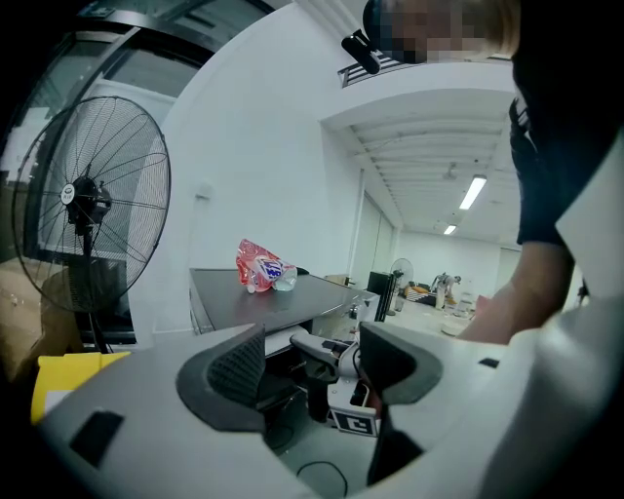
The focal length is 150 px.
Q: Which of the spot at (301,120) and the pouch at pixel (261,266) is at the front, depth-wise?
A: The pouch at pixel (261,266) sits closer.
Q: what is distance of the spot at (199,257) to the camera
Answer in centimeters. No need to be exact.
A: Depth: 76 centimeters.
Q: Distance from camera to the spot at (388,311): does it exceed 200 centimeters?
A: Yes
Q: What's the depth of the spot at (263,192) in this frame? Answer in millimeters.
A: About 1018 millimeters.
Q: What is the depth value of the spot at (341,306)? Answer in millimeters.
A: 456 millimeters, roughly.
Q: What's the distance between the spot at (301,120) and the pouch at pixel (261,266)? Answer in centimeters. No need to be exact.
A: roughly 145 centimeters
